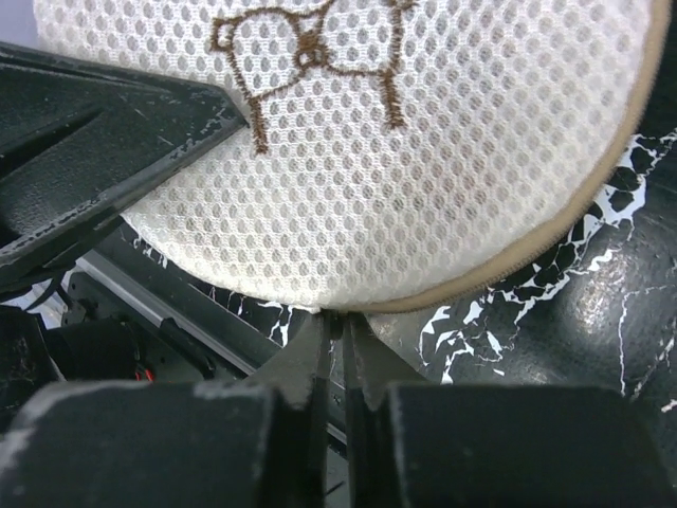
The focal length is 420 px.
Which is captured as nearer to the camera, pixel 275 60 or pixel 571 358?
pixel 275 60

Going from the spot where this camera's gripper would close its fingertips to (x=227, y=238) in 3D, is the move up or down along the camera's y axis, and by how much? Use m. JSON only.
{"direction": "up", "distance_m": 0.025}

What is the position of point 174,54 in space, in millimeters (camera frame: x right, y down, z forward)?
(-46, -56, 112)

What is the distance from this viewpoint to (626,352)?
0.203 m

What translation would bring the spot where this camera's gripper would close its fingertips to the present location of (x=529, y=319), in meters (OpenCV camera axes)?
(0.103, 0.013, 0.074)

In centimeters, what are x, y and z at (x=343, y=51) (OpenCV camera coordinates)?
(0.0, -5.5, 10.9)

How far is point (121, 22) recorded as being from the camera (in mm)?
110

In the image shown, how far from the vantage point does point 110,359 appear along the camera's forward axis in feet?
1.100

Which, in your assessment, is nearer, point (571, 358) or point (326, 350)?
point (326, 350)

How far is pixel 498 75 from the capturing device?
0.343ft

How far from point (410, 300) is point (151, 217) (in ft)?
0.267

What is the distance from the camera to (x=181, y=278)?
1.153 feet

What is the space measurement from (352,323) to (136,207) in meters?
0.073

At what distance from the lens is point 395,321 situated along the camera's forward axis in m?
0.260

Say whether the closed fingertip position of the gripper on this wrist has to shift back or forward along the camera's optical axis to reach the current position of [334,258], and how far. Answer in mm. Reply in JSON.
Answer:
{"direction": "back", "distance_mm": 29}

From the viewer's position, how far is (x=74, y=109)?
10.3 cm

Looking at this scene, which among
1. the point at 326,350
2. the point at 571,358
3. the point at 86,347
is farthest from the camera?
the point at 86,347

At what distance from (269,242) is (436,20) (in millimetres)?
74

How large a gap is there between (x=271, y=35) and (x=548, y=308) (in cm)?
18.8

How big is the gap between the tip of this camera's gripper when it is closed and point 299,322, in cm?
15.0

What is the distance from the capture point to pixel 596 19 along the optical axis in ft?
0.324

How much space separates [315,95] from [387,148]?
0.024 m

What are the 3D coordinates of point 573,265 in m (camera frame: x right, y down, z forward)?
(0.119, 0.003, 0.212)

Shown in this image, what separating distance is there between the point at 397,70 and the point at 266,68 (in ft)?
0.116

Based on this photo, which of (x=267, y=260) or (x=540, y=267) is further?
(x=540, y=267)

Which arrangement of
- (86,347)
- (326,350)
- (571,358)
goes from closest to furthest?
(326,350)
(571,358)
(86,347)

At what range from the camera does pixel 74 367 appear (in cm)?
31.2
